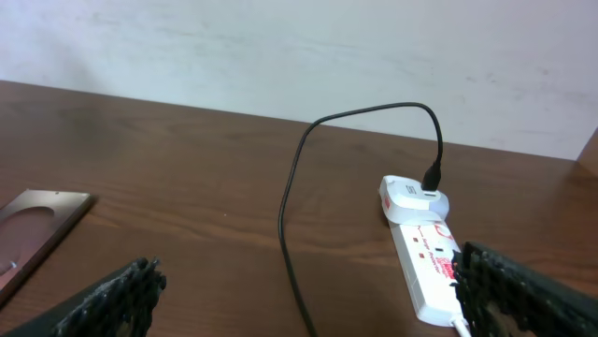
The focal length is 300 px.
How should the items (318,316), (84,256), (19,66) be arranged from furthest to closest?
(19,66), (84,256), (318,316)

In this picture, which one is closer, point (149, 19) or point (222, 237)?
point (222, 237)

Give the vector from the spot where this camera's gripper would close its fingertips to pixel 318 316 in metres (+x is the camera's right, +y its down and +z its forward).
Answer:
(0.019, 0.095, 0.168)

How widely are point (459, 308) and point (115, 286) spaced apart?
0.094 m

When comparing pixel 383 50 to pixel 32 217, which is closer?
pixel 32 217

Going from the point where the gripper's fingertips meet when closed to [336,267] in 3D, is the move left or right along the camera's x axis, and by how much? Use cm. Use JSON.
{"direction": "right", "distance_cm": 4.2}

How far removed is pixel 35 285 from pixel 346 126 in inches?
20.58

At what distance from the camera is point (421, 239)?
0.325 meters

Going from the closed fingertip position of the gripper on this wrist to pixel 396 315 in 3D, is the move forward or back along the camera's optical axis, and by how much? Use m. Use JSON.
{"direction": "forward", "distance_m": 0.177}

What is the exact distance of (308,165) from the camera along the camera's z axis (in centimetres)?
47.8

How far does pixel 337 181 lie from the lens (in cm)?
45.0

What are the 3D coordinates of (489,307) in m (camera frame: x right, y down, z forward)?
(0.048, 0.035, 0.074)

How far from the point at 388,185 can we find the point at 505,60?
386 millimetres

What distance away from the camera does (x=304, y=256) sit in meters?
0.320

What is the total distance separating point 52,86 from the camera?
24.37 inches

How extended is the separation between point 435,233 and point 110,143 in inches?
18.59

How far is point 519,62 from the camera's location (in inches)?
21.19

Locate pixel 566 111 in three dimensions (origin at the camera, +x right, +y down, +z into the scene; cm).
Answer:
(51.8, -10.5, 57.5)

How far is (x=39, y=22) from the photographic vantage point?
22.00 inches

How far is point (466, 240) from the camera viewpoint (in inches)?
14.64

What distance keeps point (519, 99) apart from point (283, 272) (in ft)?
1.853

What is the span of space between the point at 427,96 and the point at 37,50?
76.0cm

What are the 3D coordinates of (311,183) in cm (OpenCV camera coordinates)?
(2.2, 2.3, 43.8)

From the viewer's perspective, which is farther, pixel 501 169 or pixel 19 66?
pixel 19 66

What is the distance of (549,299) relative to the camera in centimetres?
6.0

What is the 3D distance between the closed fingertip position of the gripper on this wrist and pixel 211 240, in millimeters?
250

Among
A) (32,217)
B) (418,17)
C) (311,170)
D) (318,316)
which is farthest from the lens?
(418,17)
